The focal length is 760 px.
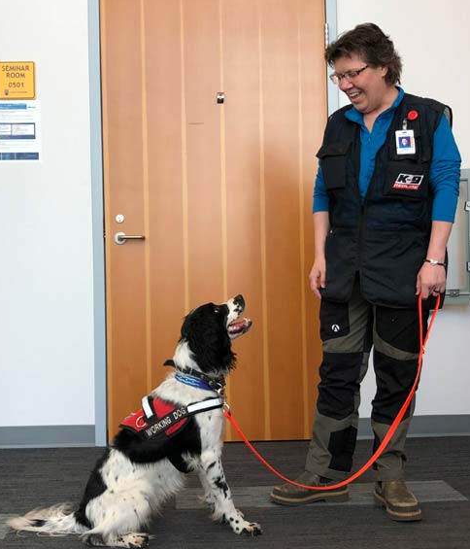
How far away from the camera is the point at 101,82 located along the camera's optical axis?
12.9 feet

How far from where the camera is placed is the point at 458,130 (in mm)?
3941

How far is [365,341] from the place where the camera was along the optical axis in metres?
2.77

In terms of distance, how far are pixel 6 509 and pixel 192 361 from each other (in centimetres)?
96

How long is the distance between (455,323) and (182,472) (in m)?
2.00

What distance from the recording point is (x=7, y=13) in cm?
391

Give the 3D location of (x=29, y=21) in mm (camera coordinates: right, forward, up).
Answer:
(-1047, 3916, 1288)

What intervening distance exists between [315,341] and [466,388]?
32.9 inches

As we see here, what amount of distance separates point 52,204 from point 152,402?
1.78 metres

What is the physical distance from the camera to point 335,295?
2705mm

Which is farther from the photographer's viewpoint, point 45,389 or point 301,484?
point 45,389

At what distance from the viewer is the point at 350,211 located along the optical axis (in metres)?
2.69

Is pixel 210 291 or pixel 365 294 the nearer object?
pixel 365 294

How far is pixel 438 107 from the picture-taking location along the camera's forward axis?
8.55ft

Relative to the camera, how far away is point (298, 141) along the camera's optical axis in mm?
3929

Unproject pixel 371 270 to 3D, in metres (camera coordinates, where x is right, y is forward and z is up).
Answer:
(0.47, 2.61, 0.01)

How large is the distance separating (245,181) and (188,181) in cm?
29

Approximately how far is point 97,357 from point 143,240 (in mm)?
641

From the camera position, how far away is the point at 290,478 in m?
3.18

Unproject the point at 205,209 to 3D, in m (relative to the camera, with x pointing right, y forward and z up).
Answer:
(-0.15, 3.93, 0.33)
